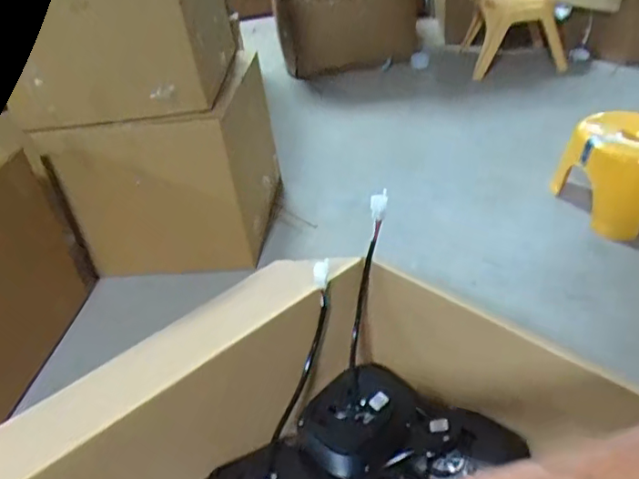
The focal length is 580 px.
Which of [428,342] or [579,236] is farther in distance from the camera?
[579,236]

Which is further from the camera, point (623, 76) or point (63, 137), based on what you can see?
point (623, 76)

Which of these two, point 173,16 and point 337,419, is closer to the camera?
point 337,419

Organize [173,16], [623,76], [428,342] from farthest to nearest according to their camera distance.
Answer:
[623,76] → [173,16] → [428,342]

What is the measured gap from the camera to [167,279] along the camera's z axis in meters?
1.249

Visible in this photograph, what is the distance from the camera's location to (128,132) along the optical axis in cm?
115.0

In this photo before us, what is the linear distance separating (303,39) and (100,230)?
137.6 cm

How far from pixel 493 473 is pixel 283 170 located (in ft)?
5.054

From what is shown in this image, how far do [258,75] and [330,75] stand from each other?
0.983 m

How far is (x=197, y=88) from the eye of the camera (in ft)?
3.875

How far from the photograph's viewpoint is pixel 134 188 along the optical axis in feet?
4.083

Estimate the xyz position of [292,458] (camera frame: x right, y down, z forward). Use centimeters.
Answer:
(-3.1, 25.7, 67.6)

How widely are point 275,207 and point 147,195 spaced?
0.361m

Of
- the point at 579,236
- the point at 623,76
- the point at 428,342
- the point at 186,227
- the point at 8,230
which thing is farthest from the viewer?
the point at 623,76

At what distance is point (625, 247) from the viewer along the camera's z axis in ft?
4.208

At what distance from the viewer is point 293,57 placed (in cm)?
249.9

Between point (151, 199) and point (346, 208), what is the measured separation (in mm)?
510

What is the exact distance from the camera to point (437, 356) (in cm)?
67.2

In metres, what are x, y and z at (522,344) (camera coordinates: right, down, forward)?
(0.216, 0.112, 0.614)

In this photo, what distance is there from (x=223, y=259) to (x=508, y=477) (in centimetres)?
117.2

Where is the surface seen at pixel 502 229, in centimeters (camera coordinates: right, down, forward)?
(46.1, -2.6, 145.7)

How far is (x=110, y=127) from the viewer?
1148 mm

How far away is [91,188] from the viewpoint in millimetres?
1239
